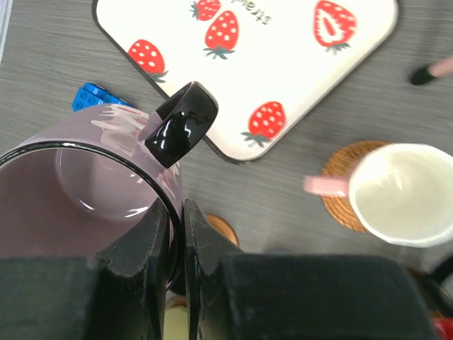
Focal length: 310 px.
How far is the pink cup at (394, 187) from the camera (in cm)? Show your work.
Physical span ≈ 8.0 cm
Edges: (368, 230), (423, 144)
Span in the image = √((423 - 368)² + (230 - 144)²) = 102 px
Distance = focal length · physical span / span in the image = 310 · 8.0 / 102 = 24.3 cm
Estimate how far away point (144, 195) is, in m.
0.18
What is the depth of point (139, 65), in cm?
44.7
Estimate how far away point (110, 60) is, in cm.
47.4
